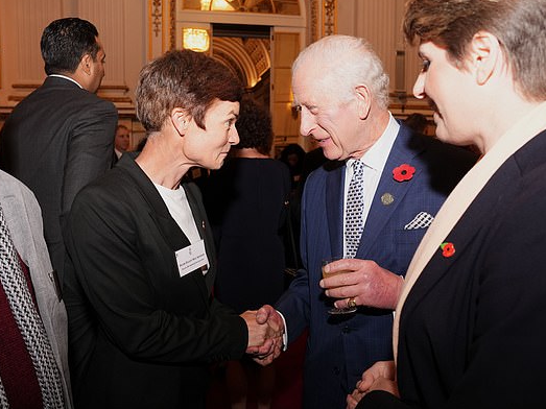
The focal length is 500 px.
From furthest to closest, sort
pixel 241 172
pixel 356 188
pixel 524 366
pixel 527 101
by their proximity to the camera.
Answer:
pixel 241 172, pixel 356 188, pixel 527 101, pixel 524 366

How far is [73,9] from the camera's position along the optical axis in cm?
782

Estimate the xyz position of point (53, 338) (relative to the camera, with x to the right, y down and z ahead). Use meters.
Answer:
(-0.74, 0.45, 1.66)

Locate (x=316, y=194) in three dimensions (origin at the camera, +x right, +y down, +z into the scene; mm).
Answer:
(181, -41, 2074)

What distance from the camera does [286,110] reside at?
30.5 ft

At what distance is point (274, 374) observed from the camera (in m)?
3.40

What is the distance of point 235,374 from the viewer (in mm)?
3335

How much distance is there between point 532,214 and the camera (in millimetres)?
808

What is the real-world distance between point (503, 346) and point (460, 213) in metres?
0.33

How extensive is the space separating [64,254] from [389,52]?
7.79 m

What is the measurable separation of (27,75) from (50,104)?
5.72 metres

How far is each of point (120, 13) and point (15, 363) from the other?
7.61 m

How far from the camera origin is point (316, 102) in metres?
1.92

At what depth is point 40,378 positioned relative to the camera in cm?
153

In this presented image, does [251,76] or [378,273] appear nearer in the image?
[378,273]

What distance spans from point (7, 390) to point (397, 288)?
123 centimetres

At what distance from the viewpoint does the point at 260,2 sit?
9.05m

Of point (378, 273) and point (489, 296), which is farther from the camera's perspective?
point (378, 273)

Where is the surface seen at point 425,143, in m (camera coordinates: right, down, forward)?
(0.57, -0.23, 1.91)

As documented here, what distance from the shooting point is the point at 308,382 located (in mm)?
1919

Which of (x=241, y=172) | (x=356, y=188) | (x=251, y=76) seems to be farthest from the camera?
(x=251, y=76)

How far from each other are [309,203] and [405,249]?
1.59ft
